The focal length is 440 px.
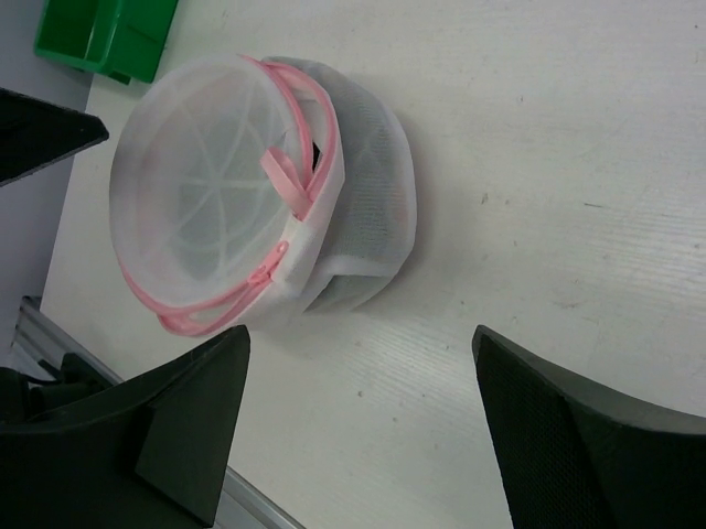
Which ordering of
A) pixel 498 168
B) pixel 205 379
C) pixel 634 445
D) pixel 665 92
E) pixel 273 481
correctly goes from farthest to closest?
pixel 273 481, pixel 498 168, pixel 665 92, pixel 205 379, pixel 634 445

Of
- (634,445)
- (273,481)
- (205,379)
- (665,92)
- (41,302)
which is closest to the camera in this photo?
(634,445)

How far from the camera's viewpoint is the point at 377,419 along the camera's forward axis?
0.30 m

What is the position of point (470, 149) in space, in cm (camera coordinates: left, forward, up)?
(-7.1, 28.4, 8.0)

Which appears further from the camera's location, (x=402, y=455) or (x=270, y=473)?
(x=270, y=473)

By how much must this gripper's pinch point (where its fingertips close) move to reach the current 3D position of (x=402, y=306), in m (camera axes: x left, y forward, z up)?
(-0.029, 0.151, -0.007)

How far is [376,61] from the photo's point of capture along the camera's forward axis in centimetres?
33.6

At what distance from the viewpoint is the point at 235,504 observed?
1.213ft

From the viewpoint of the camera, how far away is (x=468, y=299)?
27.4cm

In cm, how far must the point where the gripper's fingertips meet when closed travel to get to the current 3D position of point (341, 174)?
10.0

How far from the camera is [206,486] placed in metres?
0.11

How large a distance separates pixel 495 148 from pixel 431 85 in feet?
0.23

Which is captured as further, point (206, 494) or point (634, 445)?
point (206, 494)

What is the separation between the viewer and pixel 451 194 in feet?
0.94

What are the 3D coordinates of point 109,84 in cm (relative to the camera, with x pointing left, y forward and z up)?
(35.3, 60.0, 26.2)

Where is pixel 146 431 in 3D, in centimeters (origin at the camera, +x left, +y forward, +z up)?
(4.0, 7.9, -2.9)

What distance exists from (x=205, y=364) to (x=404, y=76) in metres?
0.28

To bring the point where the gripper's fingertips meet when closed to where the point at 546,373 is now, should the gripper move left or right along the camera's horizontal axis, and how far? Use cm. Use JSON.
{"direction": "right", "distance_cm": 4.3}

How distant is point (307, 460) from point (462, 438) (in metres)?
0.13

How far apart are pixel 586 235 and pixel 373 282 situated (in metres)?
0.12

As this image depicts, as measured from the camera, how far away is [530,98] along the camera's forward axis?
0.869ft

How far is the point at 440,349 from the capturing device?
0.28 m

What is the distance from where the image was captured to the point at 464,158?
0.937 ft

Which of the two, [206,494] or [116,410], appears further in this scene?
[206,494]

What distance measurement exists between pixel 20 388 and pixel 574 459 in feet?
1.70

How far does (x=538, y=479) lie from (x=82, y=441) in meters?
0.09

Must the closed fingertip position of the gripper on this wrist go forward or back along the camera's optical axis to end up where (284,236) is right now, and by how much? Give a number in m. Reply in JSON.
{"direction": "forward", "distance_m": 0.074}
